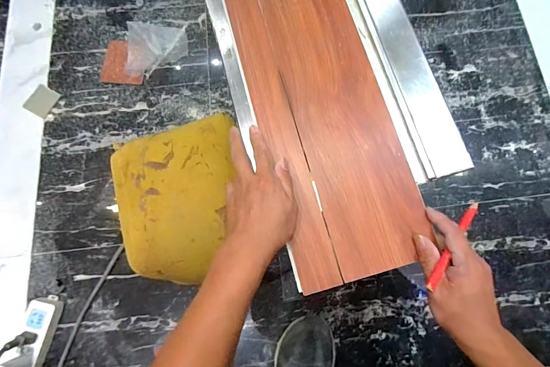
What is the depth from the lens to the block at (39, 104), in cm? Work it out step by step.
Edge pixels: (50, 89), (32, 113)
Real size across the line of sight: about 7.4 cm
Size in the image = sqrt((50 - 32)^2 + (113 - 89)^2) = 30 px
Focal length: about 320 px
Depth = focal length * real size / size in the image = 320 * 7.4 / 30 = 78.9 cm
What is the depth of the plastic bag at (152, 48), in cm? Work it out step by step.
Edge pixels: (127, 48), (188, 48)
Real size across the line of sight: about 15.2 cm
Size in the image = 188 - 127 = 61 px
Depth = focal length * real size / size in the image = 320 * 15.2 / 61 = 79.7 cm
